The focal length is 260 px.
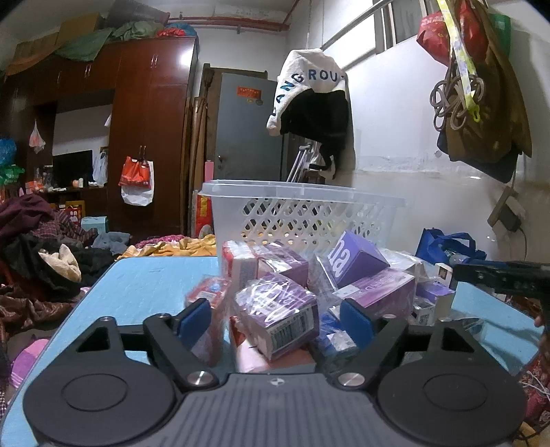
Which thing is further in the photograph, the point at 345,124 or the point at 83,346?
the point at 345,124

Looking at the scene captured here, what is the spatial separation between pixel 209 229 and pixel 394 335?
272.3 centimetres

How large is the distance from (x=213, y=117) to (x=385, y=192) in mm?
2237

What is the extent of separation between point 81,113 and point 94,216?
135.9 cm

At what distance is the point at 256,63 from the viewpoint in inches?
101.84

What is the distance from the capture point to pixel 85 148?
7.420ft

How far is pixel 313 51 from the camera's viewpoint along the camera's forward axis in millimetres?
1257

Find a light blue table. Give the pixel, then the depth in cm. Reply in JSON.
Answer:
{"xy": [147, 285], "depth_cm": 30.4}

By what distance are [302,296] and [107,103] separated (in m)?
3.21

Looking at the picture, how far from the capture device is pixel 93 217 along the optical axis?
6.843 feet

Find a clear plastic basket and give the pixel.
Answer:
(303,213)

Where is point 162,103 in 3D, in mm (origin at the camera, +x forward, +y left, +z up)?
(2045, 1087, 1360)

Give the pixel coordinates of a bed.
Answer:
(41,268)

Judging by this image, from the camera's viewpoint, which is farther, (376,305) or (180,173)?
(180,173)

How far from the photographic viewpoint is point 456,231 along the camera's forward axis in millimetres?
731

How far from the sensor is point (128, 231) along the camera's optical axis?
2.29 m

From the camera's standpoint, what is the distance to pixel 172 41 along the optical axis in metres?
1.84

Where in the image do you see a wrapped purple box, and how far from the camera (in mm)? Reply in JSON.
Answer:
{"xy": [278, 309], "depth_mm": 159}

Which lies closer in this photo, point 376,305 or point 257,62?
point 376,305

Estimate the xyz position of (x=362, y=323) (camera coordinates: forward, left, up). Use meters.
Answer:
(0.110, -0.041, -0.037)

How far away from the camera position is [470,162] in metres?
0.51
